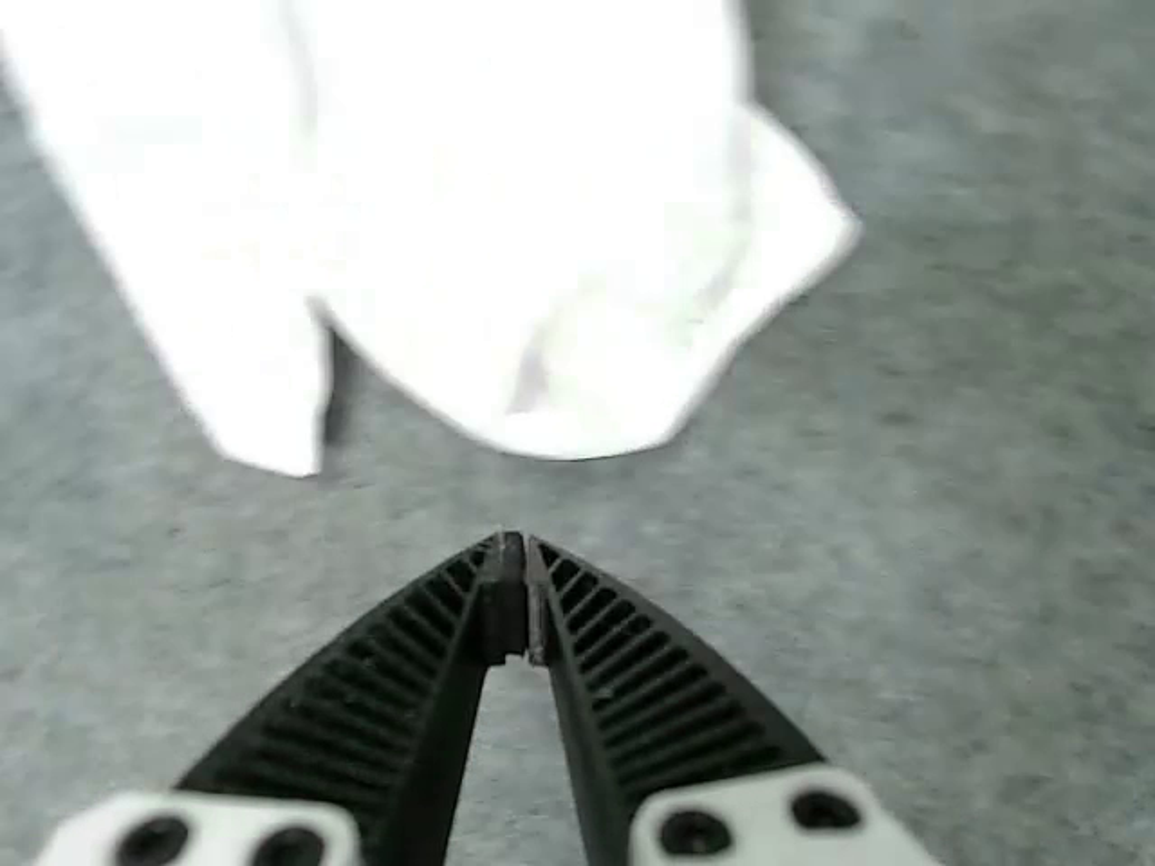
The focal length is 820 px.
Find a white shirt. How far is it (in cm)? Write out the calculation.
Pixel: (489, 217)
Edge pixels: (91, 238), (854, 238)
Apparent span = 854 - 91 = 763 px
Actual span ≈ 20.5 cm
Distance from the camera = focal length × actual span / apparent span = 820 × 20.5 / 763 = 22.0 cm
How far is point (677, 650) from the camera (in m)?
0.10
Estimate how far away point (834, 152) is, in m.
0.21
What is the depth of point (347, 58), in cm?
21.1
